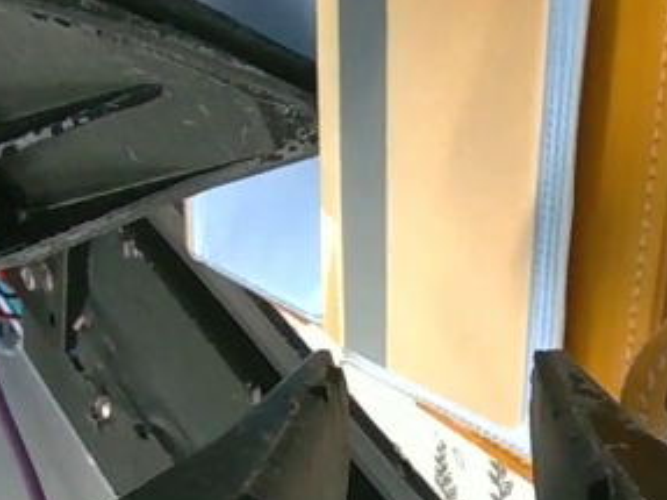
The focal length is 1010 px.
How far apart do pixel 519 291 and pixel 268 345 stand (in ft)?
0.434

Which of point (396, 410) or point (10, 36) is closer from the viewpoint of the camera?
point (10, 36)

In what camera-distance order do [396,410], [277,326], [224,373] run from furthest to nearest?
[224,373] > [277,326] > [396,410]

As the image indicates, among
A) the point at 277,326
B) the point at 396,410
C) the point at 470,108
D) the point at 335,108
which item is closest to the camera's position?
the point at 470,108

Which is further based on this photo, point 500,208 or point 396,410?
point 396,410

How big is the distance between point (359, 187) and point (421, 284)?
23mm

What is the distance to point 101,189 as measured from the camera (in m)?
0.218

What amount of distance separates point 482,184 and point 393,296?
0.034 metres

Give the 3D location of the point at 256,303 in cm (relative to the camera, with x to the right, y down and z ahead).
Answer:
(-2.1, 1.5, 29.1)

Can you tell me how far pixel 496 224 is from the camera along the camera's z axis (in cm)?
17.0

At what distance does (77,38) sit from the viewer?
198mm

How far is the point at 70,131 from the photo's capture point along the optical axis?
0.209 metres

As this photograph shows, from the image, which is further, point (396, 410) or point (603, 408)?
point (396, 410)

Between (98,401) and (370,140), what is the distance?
0.226m

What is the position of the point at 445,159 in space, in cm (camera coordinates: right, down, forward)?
(2.0, -1.6, 17.6)

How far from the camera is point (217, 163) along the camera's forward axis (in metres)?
0.210

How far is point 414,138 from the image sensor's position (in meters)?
0.180

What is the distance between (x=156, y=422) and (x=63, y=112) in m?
0.174

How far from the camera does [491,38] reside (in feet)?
0.530

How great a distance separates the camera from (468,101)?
169 mm

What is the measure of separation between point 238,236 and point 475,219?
0.298ft

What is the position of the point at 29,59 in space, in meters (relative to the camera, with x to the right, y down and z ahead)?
(-0.058, -0.037, 0.201)

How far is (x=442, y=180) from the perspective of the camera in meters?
0.178
